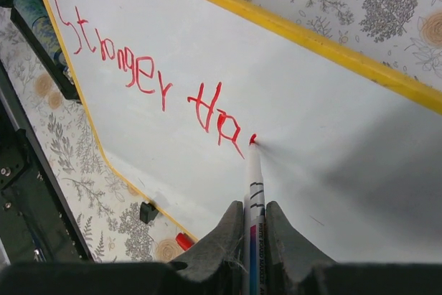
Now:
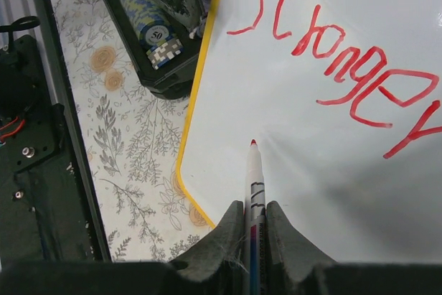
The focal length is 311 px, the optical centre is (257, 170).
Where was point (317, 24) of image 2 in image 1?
[102, 39]
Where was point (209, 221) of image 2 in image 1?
[138, 190]
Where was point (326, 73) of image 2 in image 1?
[120, 68]
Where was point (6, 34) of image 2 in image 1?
out of view
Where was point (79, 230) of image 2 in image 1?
[56, 220]
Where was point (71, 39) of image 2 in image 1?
[17, 74]
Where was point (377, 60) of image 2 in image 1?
[131, 55]
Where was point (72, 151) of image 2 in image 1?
[38, 162]
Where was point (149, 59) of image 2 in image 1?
[66, 77]
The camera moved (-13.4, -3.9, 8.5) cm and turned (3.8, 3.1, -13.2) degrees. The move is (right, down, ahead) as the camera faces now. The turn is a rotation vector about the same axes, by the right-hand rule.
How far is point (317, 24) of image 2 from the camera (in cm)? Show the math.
Same point in image 1: (102, 39)
Lens distortion: small
Corrected for the turn = (102, 39) rotated by (-3.8, -3.1, 13.2) degrees = (117, 26)
Shift in x = 117 - 317 = -200 px
Pixels from centre = 117 - 257 = -140 px
Depth = (focal length · move right - pixels from centre · move ahead) / shift = (311 · (-13.4) - (-140) · 8.5) / (-200) = (-4167.4 - (-1190)) / (-200) = -2977.4 / (-200) = 14.9 cm
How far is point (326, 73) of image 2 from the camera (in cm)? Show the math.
Same point in image 1: (120, 68)
Lens distortion: small
Corrected for the turn = (120, 68) rotated by (-3.8, -3.1, 13.2) degrees = (128, 58)
Shift in x = 128 - 326 = -198 px
Pixels from centre = 128 - 257 = -129 px
Depth = (focal length · move right - pixels from centre · move ahead) / shift = (311 · (-13.4) - (-129) · 8.5) / (-198) = (-4167.4 - (-1096.5)) / (-198) = -3070.9 / (-198) = 15.5 cm
